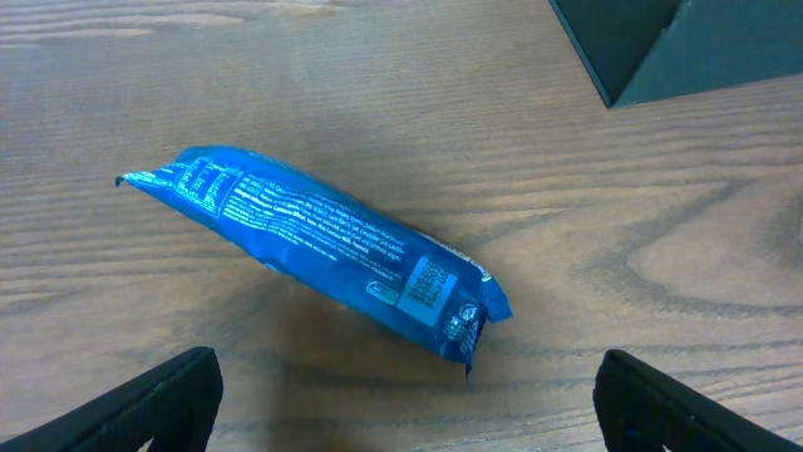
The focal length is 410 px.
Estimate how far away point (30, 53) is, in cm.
26.7
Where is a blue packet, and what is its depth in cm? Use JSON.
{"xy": [397, 275], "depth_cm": 16.5}
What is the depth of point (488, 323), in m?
0.197
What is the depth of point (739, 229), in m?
0.217
